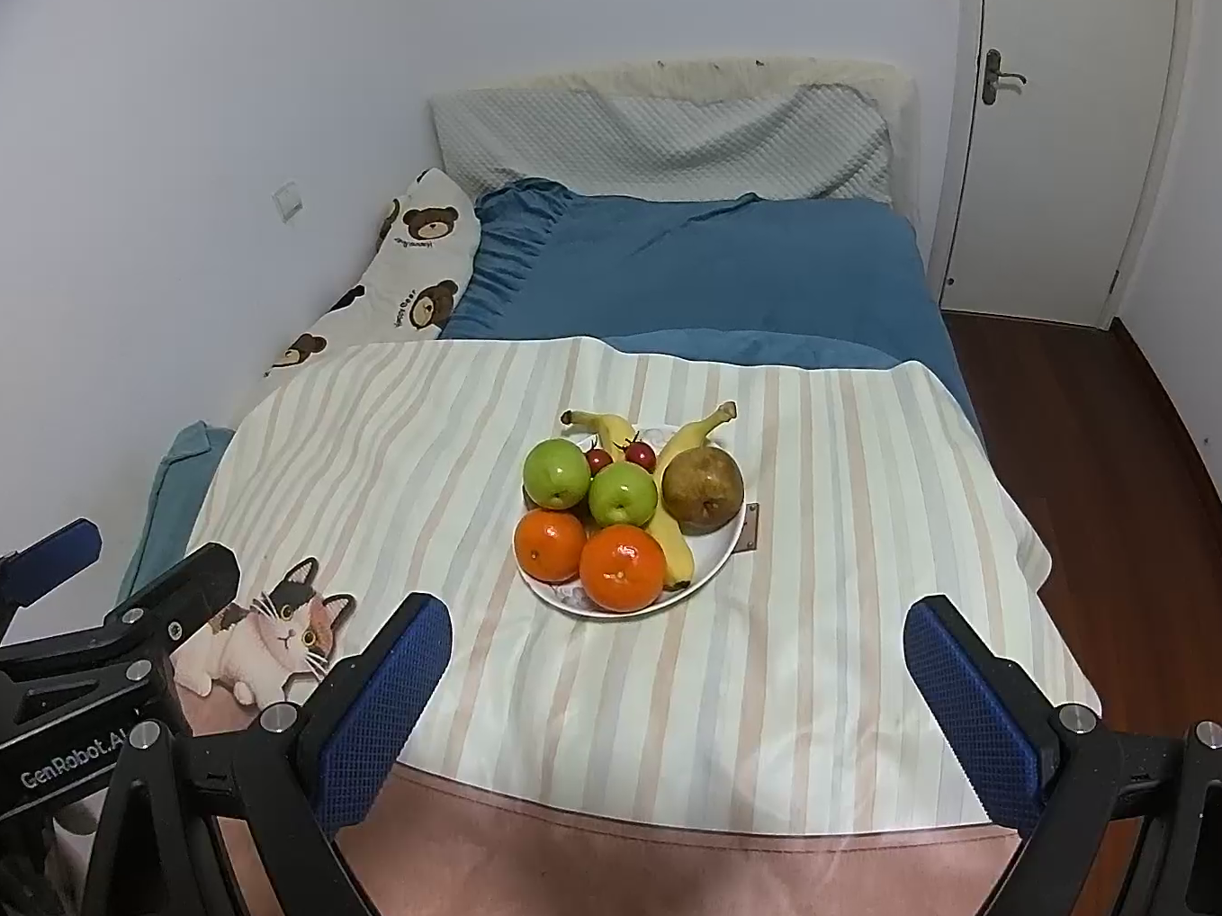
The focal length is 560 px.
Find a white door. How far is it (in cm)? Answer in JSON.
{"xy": [1067, 73], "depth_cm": 110.4}
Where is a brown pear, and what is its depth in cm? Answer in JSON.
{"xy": [703, 487], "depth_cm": 42.4}
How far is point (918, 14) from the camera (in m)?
1.118
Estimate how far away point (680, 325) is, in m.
1.156
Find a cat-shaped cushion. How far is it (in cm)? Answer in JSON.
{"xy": [275, 640], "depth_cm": 38.7}
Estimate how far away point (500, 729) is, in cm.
36.0
